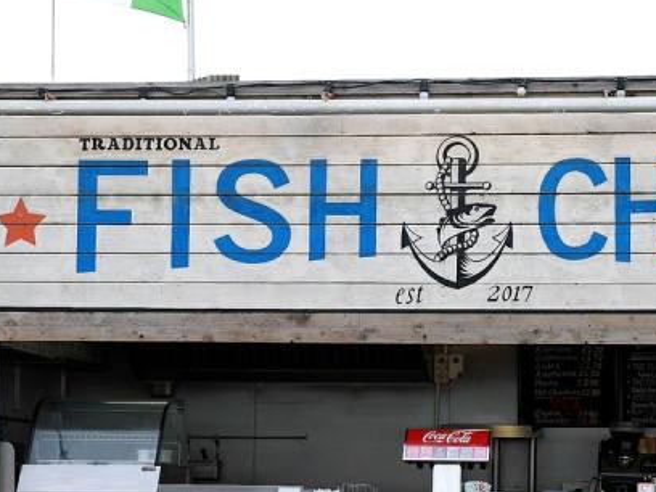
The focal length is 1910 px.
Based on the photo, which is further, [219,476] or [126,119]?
[219,476]

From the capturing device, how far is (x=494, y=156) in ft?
33.3

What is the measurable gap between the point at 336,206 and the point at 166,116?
42.2 inches

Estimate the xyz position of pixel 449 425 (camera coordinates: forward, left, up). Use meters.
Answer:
(12.36, -0.79, -1.16)

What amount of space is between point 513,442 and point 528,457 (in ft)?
0.46

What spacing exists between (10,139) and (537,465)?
4108 millimetres

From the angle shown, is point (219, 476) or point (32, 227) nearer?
point (32, 227)

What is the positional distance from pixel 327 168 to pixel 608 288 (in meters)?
1.64

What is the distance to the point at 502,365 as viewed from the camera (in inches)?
486

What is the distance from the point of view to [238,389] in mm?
12586

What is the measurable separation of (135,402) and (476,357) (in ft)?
7.65

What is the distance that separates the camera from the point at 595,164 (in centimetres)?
1007

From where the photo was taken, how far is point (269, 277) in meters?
10.2

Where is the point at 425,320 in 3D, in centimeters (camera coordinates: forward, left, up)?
(1010, -52, -40)

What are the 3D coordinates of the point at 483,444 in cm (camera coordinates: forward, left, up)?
(1031, -84, -108)

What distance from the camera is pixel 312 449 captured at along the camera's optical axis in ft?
41.2

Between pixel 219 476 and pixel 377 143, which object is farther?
pixel 219 476

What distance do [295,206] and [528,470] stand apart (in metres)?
2.96

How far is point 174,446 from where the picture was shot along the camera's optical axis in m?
11.3

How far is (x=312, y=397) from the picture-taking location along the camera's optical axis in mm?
12576

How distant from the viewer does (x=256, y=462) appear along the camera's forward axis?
1256 centimetres
